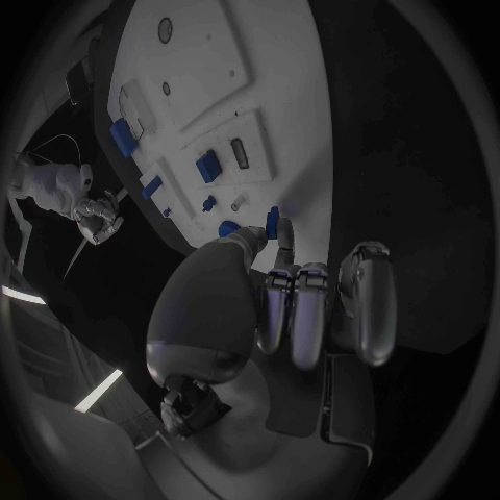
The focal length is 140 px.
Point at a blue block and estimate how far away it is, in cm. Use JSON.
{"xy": [208, 167], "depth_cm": 12.6}
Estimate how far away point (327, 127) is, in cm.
7.5
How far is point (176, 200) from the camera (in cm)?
23.1
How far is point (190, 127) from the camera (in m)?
0.126
